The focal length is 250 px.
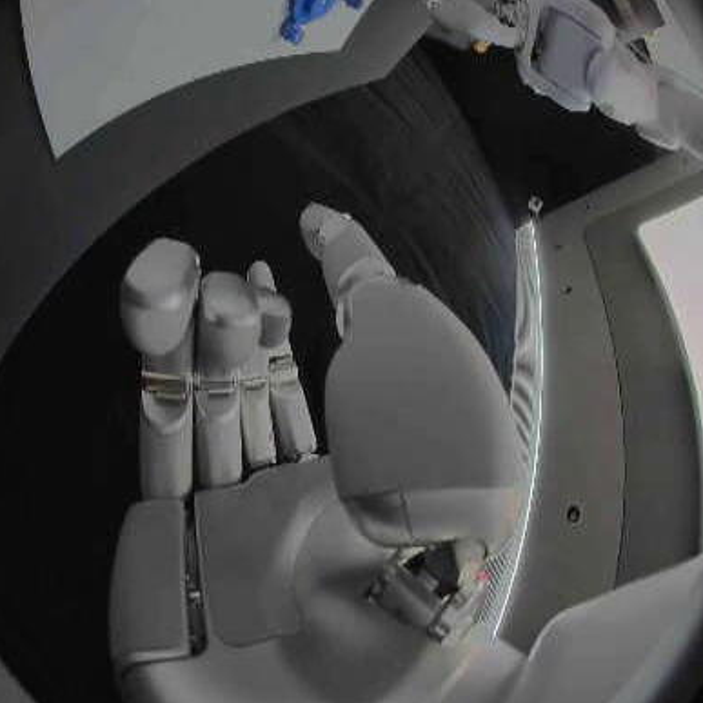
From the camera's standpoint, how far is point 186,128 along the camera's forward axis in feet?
0.580

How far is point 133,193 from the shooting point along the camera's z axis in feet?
0.578

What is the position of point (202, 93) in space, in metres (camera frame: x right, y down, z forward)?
(-0.142, -0.204, 0.156)

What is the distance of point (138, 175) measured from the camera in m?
0.165

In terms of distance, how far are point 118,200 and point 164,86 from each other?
0.122 m

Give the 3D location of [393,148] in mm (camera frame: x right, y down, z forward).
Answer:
(250, -863, 1128)

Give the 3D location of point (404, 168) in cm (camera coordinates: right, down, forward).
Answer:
(30.8, -78.6, 117.2)

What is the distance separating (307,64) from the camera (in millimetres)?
257

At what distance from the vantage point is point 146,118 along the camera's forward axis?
12.2 cm

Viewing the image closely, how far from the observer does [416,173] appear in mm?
1244

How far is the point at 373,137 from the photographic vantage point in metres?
1.033

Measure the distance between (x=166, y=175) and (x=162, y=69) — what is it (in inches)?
5.49

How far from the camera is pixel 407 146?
1.220m

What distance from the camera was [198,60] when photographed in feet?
0.381
